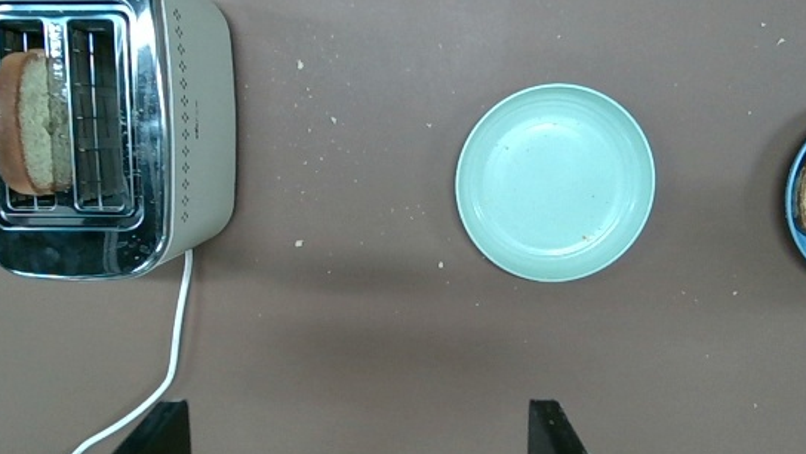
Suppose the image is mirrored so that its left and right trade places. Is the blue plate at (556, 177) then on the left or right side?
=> left
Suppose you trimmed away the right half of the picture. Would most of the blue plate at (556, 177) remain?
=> no
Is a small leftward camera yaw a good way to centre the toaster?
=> yes
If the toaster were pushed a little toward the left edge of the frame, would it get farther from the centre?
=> yes
